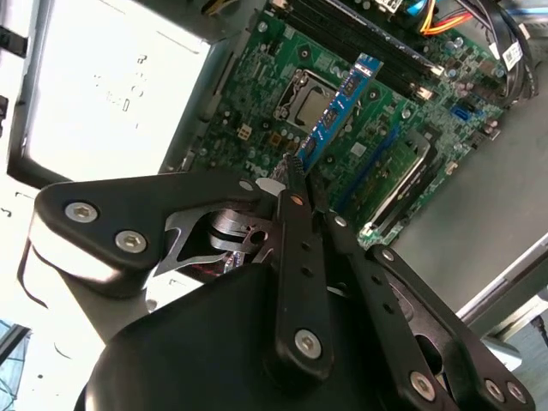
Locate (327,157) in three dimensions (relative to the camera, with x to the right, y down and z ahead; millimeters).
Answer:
(55, -50, 352)

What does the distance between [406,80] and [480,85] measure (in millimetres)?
64

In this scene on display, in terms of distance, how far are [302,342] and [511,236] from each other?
26.9 centimetres

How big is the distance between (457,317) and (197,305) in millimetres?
80

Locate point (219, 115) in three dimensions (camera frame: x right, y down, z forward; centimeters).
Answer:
(-5.3, -8.9, 33.3)

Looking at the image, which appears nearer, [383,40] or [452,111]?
[383,40]

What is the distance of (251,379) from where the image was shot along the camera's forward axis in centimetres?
6.2

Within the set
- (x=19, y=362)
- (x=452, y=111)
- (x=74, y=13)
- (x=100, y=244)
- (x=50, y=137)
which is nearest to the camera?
(x=100, y=244)

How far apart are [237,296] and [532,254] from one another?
0.226 m

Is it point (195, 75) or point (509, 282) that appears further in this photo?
point (509, 282)

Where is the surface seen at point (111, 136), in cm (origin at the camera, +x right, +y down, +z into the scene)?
(-9.5, -4.0, 19.7)

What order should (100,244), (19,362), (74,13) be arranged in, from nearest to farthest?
(100,244)
(74,13)
(19,362)

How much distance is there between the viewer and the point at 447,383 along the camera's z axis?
0.298 feet

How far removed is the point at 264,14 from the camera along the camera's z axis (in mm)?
289

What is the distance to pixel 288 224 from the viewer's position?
10.5 centimetres

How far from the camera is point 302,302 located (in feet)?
0.249

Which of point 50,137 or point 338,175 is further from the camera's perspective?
point 338,175

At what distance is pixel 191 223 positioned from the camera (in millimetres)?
100

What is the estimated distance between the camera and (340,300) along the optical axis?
93 mm

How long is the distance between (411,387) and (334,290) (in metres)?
0.036

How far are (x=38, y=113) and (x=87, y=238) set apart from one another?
16.4cm

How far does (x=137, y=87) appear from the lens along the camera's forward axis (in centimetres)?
18.4

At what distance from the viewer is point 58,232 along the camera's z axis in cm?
7.0
